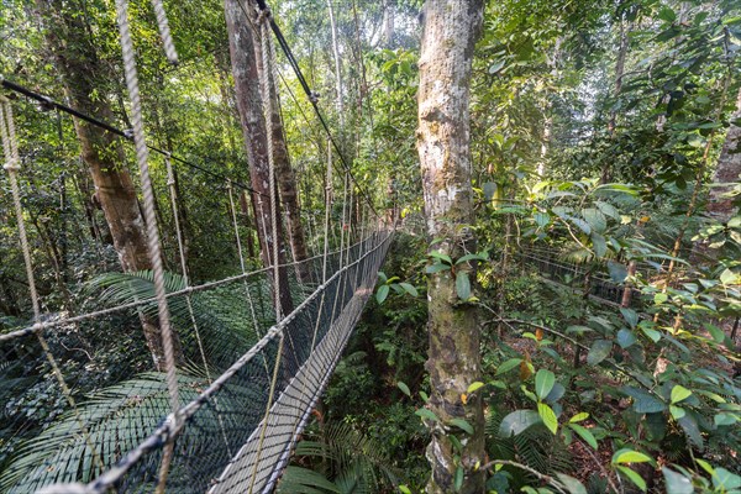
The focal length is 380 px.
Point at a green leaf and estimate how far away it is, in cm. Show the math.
Location: (644, 400)
Edges: (621, 388), (663, 410)
Span in the image = √((663 - 621)² + (410 - 388)²) = 47 px
Real span ≈ 15.1 cm
Depth = focal length × real span / span in the image = 380 × 15.1 / 47 = 122.1 cm
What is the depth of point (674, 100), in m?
1.68
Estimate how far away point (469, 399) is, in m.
1.51
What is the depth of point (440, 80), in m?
1.51
